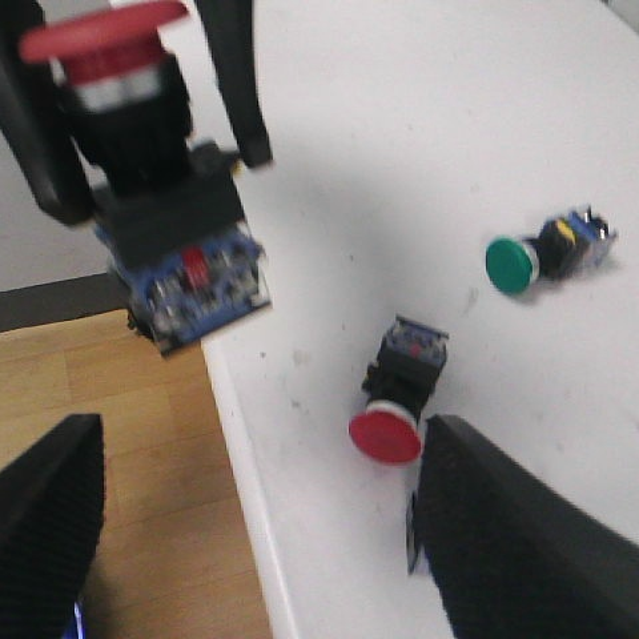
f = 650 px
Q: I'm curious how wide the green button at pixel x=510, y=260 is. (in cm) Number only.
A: 3.3
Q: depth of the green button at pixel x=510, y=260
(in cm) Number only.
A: 41.9
